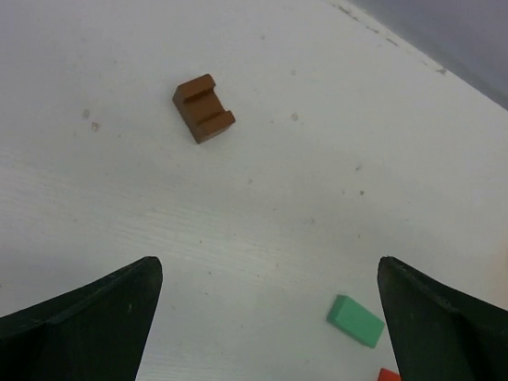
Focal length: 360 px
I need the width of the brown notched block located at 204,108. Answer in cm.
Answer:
roughly 3.5 cm
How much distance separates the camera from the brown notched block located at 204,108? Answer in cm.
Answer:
Approximately 29.3 cm.
